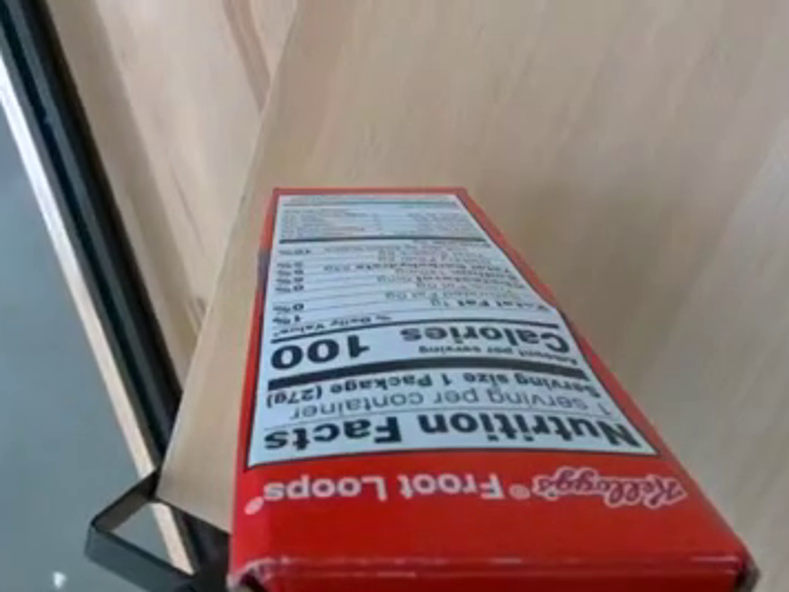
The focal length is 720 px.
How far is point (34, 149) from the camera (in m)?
0.345
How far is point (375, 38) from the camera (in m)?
0.161
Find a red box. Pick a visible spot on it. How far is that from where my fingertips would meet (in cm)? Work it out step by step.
Where the fingertips would meet: at (414, 530), depth ≈ 11.0 cm
Red box: at (493, 568), depth ≈ 5.7 cm
Forward = object depth - fingertip depth = 5.7 - 11.0 = -5.3 cm
Right of the fingertips ≈ 0.1 cm
Down from the fingertips ≈ -0.6 cm
Distance = √(forward² + right² + down²) = √((-5.3)² + 0.1² + (-0.6)²) = 5.3 cm
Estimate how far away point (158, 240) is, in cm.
35.4
